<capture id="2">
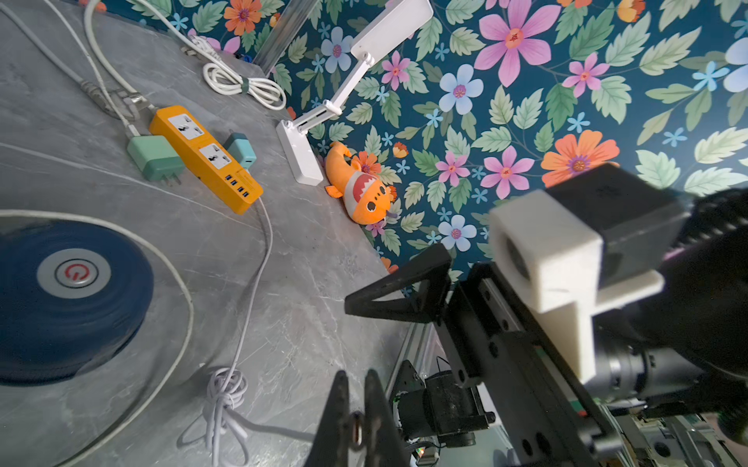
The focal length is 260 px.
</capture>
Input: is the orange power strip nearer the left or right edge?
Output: left
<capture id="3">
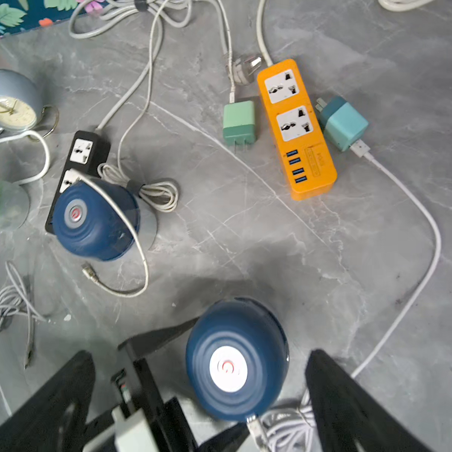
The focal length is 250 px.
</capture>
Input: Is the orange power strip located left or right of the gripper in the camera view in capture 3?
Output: right
